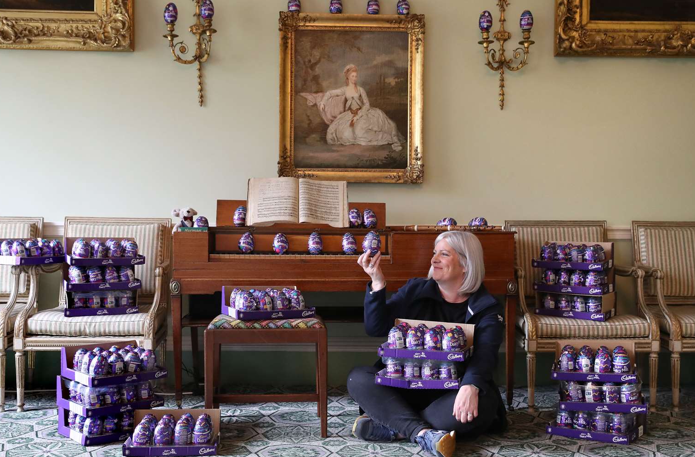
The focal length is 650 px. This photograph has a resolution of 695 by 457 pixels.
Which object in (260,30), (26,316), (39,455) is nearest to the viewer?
(39,455)

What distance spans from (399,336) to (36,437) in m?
1.79

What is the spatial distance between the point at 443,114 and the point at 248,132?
1297 millimetres

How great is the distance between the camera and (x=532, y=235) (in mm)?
4212

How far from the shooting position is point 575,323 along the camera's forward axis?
143 inches

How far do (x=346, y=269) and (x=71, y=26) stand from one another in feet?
7.84

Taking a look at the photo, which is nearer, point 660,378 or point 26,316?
point 26,316

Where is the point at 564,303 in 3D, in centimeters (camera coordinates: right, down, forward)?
(125, 44, 375)

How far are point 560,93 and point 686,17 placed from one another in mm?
950

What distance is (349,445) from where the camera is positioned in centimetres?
300

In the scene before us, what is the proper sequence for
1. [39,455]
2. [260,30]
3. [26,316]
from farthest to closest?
1. [260,30]
2. [26,316]
3. [39,455]

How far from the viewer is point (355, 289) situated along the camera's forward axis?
3609 mm

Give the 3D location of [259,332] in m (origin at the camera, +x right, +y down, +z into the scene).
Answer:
(-0.42, 0.49, 3.09)

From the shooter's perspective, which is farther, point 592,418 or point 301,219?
point 301,219

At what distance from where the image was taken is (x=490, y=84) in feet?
14.2

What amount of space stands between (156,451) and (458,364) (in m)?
1.39

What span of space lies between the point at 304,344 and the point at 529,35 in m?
2.49

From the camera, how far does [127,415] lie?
3026 millimetres

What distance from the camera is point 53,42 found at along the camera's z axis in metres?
4.19

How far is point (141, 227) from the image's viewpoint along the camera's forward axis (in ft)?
13.5

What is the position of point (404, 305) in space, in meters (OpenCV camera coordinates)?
(0.29, 0.39, 3.31)

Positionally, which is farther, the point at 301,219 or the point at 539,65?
the point at 539,65

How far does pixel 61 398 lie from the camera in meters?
3.08
